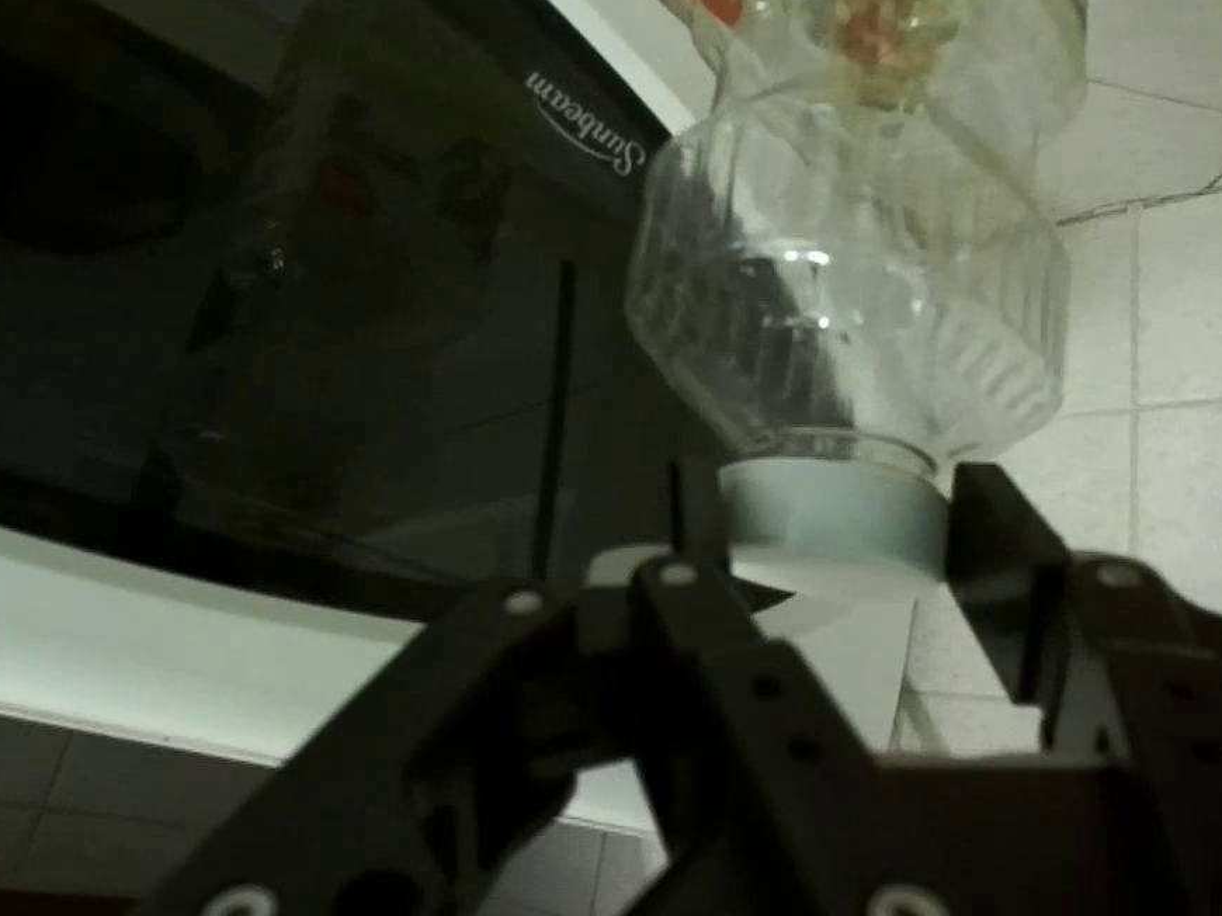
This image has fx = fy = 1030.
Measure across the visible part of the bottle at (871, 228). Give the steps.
Actual size ≈ 6.9 cm
Edges: (645, 213), (1056, 242)
Apparent size = √((1056 - 645)² + (242 - 213)²) = 412 px
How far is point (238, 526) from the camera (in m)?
0.208
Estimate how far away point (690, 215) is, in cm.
16.7
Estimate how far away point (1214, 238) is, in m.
0.367
